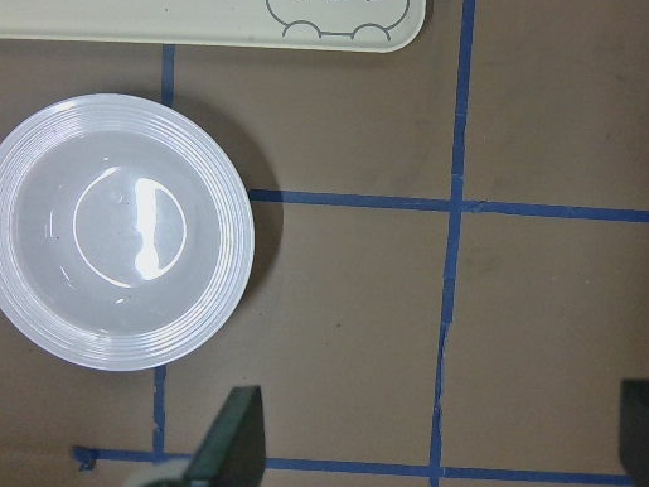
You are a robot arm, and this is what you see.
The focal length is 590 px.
To grab the plate seen at x=121, y=227, do I steer left or right? Reply in plain English.
For the plate seen at x=121, y=227, it's left.
Give the along-axis distance from the fingertip plane to the plate seen at x=121, y=227. Give it in cm. Reply in plain English.
Looks like 32.8 cm.
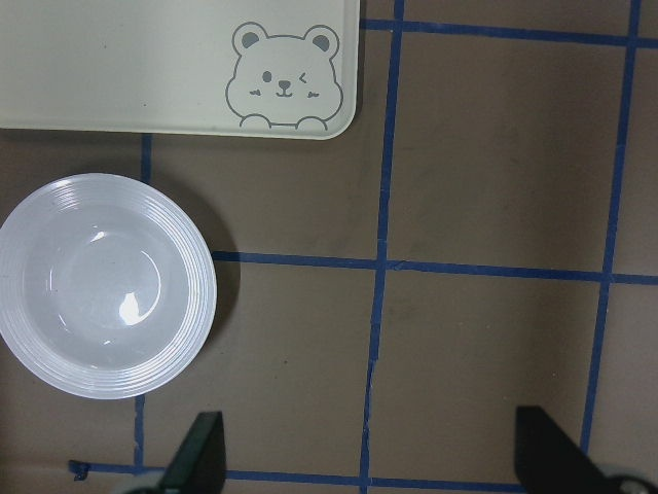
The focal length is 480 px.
To grab the plate seen at x=108, y=283, do I steer left or right? Reply in plain English.
For the plate seen at x=108, y=283, it's left.
Give the along-axis distance from the fingertip plane to the plate seen at x=108, y=283. Give it in cm. Reply in plain English.
Looks like 32.9 cm.
